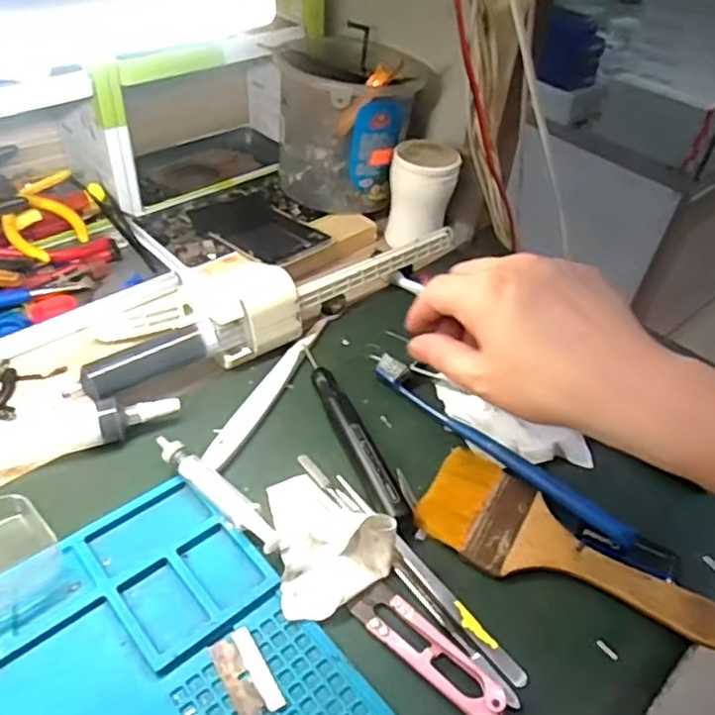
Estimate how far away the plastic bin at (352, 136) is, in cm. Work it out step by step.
Edge pixels: (352, 37), (352, 214)
Physical size parallel to the image plane ≈ 15.5 cm
Apparent size = 214 - 37 = 177 px
Focal length ≈ 650 px
Depth = focal length · physical size / apparent size = 650 · 15.5 / 177 = 56.9 cm
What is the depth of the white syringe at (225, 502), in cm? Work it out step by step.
Edge pixels: (157, 438), (278, 544)
Physical size parallel to the image plane ≈ 8.8 cm
Apparent size = √((278 - 157)² + (544 - 438)²) = 161 px
Depth = focal length · physical size / apparent size = 650 · 8.8 / 161 = 35.5 cm
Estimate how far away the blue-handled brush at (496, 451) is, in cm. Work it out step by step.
Edge pixels: (371, 356), (631, 545)
Physical size parallel to the image plane ≈ 19.6 cm
Apparent size = √((631 - 371)² + (545 - 356)²) = 321 px
Depth = focal length · physical size / apparent size = 650 · 19.6 / 321 = 39.7 cm
